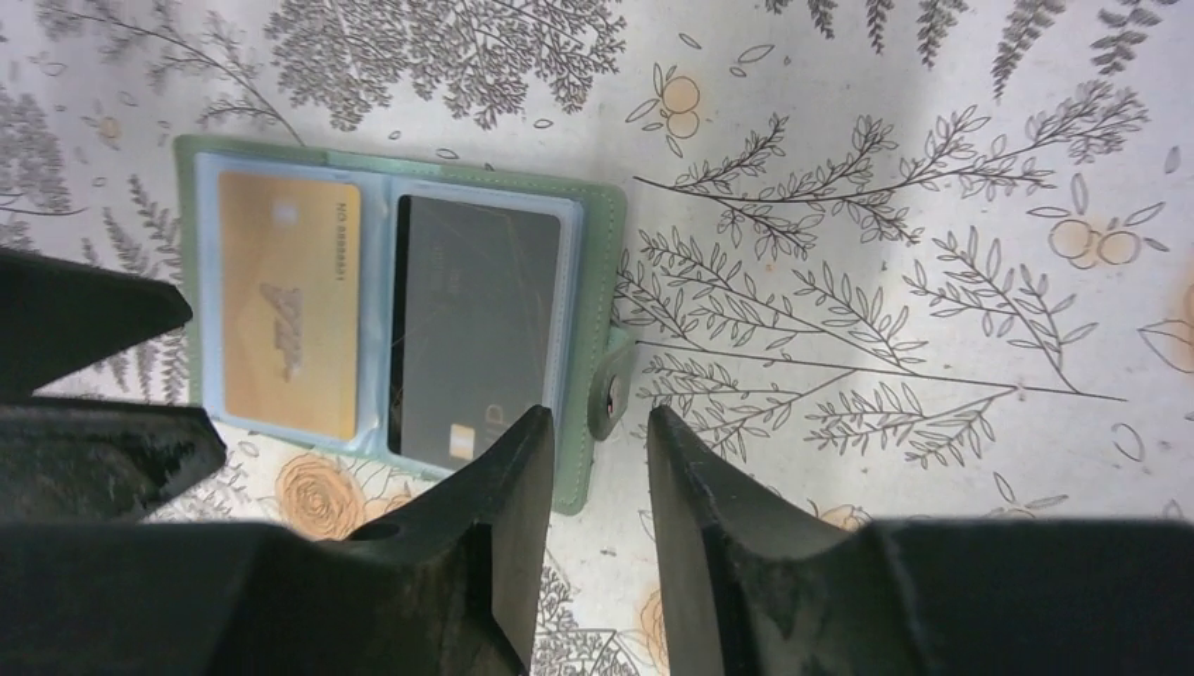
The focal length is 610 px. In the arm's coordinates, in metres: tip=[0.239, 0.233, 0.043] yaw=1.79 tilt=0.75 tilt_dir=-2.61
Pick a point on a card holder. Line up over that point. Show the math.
Card holder: pixel (321, 228)
Spot straight below the gripper: (635, 385)
Offset right in the image ≈ -0.100 m
Offset up in the image ≈ 0.048 m
Image right, in the arm's axes = (cos(yaw), sin(yaw)) = (cos(1.79), sin(1.79)) = (-0.217, 0.976)
Image up, in the arm's axes = (-sin(yaw), cos(yaw)) = (-0.976, -0.217)
Move = offset right × image right + offset up × image up = -0.100 × (-0.217, 0.976) + 0.048 × (-0.976, -0.217) = (-0.025, -0.108) m
Goal = tip + move = (0.239, 0.233) + (-0.025, -0.108) = (0.214, 0.125) m
Distance to move = √((-0.025)² + (-0.108)²) = 0.111 m
Lined up already (within 0.02 m)? 0.111 ≥ 0.02, so no
